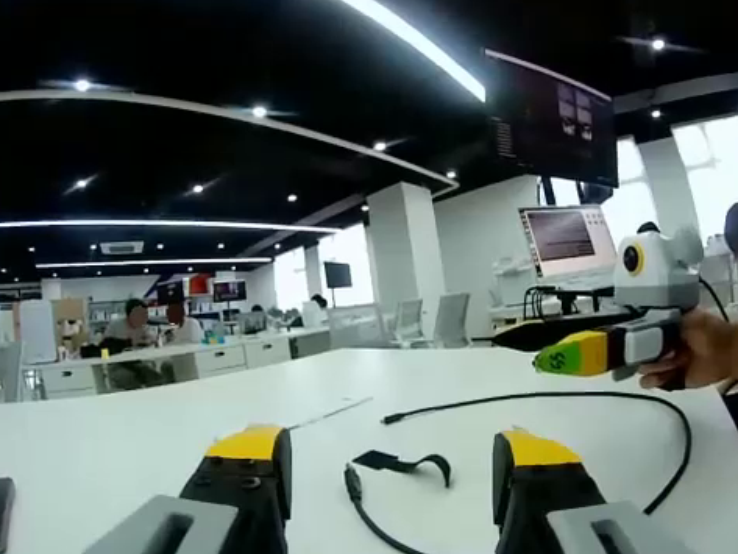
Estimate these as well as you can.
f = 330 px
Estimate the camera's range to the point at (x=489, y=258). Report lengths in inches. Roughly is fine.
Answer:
190 inches
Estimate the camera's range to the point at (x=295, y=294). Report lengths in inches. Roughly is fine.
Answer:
240 inches
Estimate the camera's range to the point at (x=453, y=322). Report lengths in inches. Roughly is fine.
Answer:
97 inches
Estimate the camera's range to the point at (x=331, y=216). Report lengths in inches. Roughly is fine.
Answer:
232 inches
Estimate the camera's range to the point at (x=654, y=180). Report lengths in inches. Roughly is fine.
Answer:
123 inches
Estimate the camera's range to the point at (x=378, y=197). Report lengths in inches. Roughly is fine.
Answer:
193 inches
